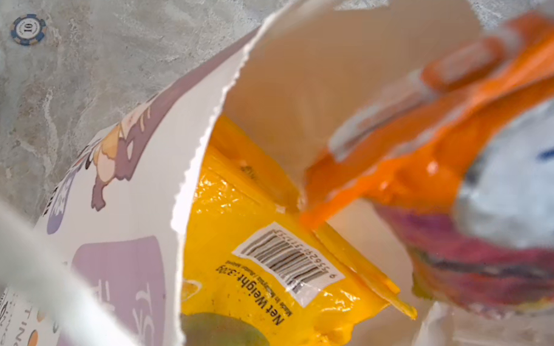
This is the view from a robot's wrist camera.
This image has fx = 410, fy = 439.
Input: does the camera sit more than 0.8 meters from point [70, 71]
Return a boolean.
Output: false
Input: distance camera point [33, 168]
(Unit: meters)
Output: roughly 0.354 meters
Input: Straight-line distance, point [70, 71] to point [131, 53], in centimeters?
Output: roughly 7.1 centimeters
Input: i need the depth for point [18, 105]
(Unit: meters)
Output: roughly 0.373 meters
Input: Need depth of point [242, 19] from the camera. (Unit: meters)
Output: roughly 0.483 meters
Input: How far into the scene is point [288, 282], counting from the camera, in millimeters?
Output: roughly 191 millimeters
